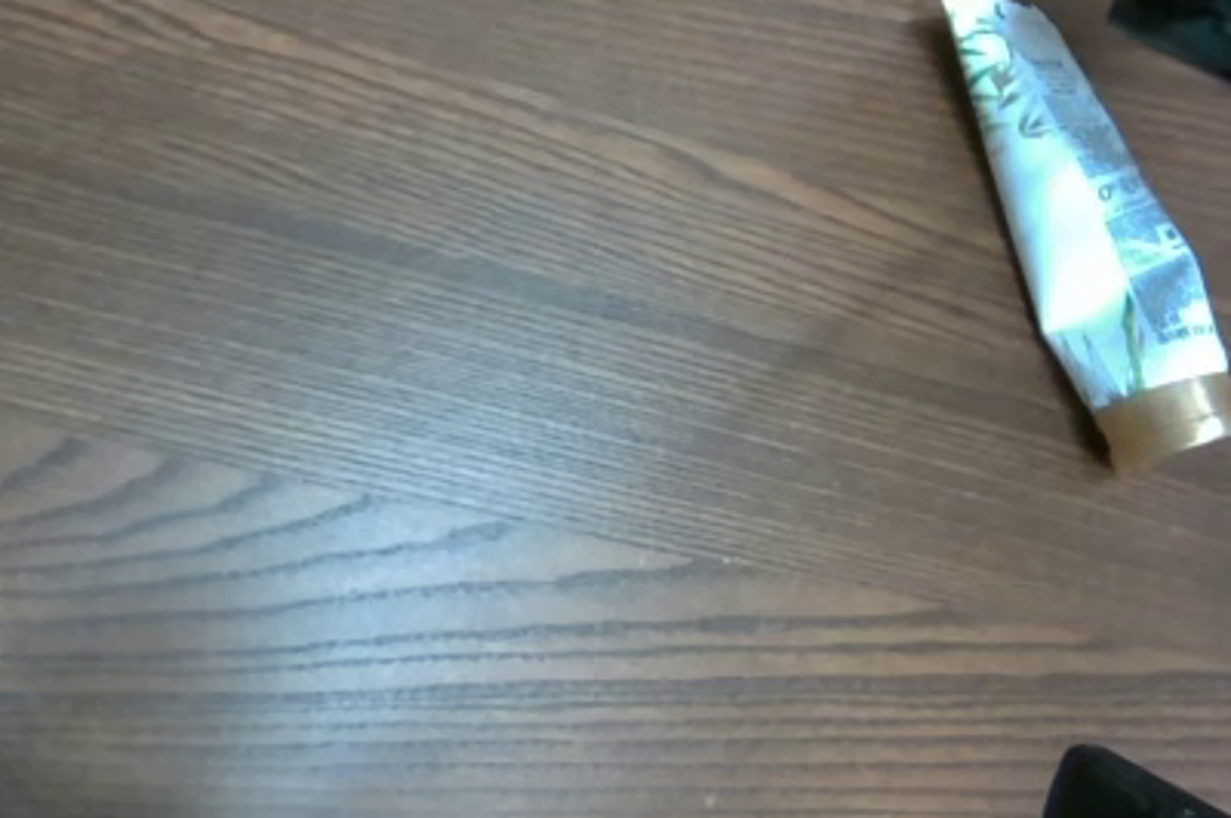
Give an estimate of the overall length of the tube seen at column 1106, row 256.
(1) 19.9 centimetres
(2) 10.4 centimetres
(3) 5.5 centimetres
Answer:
1
